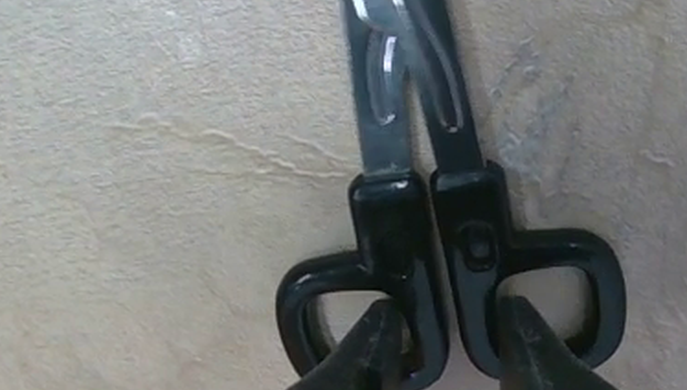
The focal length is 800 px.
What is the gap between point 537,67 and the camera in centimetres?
12.4

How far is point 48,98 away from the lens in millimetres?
138

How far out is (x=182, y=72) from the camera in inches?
5.23

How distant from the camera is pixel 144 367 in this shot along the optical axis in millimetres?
165

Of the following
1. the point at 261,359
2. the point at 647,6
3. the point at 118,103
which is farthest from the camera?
the point at 261,359

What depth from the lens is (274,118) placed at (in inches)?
5.30

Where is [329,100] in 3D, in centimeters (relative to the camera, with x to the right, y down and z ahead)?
(-0.2, -1.5, 13.2)

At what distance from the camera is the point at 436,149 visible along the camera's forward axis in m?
0.131

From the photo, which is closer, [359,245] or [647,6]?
[647,6]

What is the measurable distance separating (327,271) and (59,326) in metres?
0.056

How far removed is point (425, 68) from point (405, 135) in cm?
1.2

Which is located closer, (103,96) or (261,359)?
(103,96)

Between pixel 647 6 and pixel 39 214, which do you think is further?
pixel 39 214

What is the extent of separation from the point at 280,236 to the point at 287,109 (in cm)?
2.5

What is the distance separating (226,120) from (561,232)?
60 millimetres

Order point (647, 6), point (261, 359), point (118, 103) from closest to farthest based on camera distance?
point (647, 6), point (118, 103), point (261, 359)

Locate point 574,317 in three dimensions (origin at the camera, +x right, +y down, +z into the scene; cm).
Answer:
(4.4, 2.3, 14.6)

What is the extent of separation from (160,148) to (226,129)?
1.2cm

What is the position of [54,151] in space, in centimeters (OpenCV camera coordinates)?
(-4.8, -0.7, 14.3)

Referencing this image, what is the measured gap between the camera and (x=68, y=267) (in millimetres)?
155

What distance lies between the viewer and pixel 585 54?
0.400 ft

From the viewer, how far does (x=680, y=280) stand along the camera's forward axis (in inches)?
5.51
